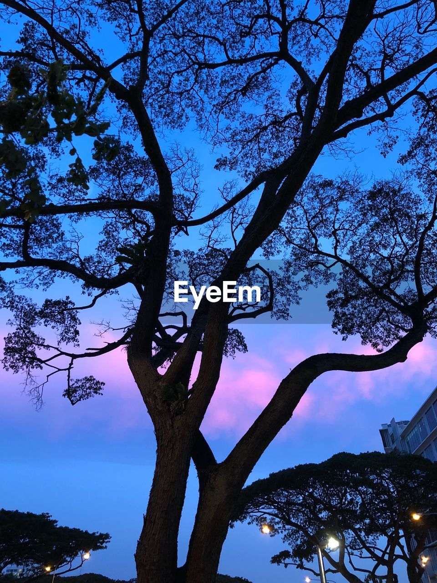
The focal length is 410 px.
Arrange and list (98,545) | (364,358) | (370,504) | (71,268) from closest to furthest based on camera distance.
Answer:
(364,358)
(71,268)
(370,504)
(98,545)

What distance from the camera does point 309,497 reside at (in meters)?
15.0

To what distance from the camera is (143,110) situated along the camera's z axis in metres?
5.54

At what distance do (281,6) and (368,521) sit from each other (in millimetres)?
15912

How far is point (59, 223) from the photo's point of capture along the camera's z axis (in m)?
8.39

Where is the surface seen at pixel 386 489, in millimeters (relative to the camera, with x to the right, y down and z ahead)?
(5846, 6893, 14391)

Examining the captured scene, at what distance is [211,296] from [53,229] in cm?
468

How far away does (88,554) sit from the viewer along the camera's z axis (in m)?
17.0

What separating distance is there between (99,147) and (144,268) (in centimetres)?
463

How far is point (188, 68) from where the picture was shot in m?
7.85

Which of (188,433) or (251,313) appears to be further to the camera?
(251,313)

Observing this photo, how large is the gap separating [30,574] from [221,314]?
19.8 meters

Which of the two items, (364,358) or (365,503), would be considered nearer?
(364,358)

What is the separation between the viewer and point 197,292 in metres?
9.64

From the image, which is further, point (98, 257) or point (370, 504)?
point (370, 504)

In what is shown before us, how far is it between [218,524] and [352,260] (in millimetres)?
6726

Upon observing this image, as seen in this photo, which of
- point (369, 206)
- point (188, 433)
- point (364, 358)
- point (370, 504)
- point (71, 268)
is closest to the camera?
point (188, 433)

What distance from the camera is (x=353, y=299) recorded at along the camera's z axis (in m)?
9.05

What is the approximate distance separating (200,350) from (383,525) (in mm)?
12808

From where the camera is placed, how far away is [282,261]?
963 centimetres

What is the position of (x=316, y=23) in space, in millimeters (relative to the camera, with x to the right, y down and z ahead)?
(1756, -4810, 7426)

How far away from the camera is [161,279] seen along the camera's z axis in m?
5.72

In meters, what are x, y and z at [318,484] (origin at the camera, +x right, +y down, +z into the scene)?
(3.59, 6.93, 14.84)
